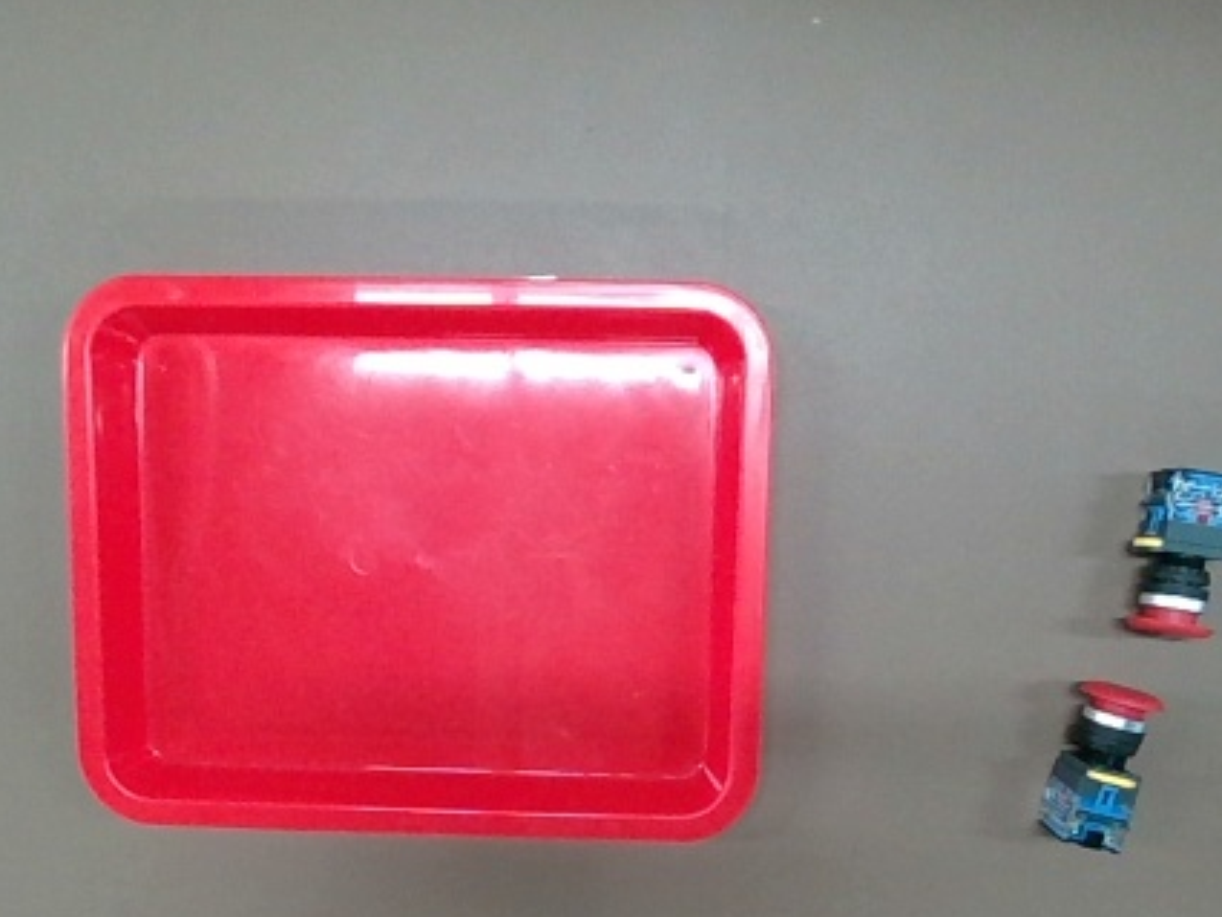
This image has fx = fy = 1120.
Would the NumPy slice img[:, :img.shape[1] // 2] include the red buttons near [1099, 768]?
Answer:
no
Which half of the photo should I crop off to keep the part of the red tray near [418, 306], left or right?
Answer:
right
